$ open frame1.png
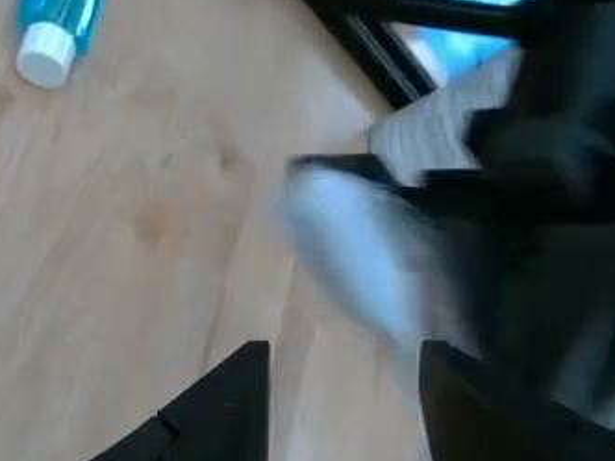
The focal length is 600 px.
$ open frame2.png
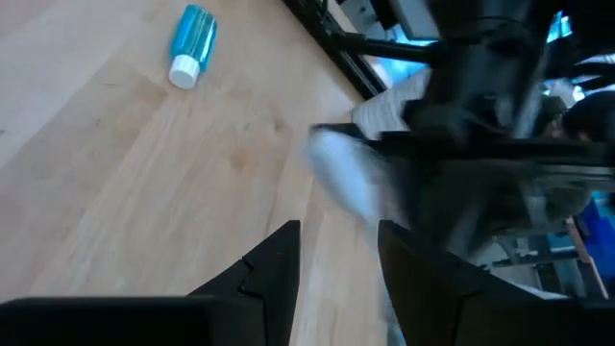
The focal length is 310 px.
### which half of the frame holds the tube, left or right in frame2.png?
left

